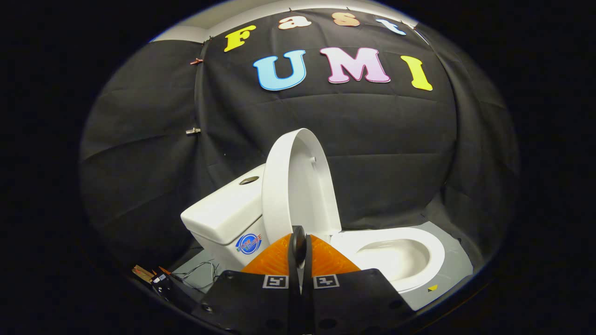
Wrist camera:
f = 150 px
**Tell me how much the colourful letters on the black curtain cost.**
Can't tell from the photo

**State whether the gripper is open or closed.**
Closed

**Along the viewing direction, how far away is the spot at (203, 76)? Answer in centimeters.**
It's about 71.3 centimetres away.

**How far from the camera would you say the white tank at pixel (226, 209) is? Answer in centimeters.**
Roughly 18.7 centimetres.

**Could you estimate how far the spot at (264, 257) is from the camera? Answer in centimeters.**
9.9 centimetres.

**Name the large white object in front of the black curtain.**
A toilet

